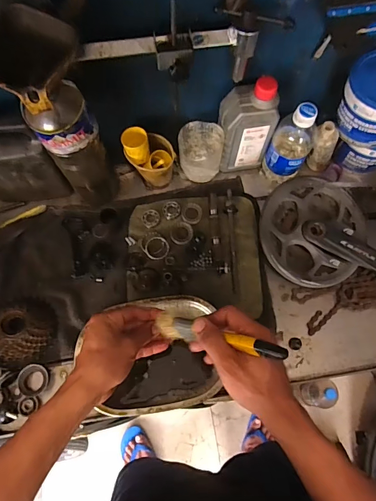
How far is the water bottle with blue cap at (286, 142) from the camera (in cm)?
59.8
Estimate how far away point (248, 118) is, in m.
0.566
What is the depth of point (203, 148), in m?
0.585
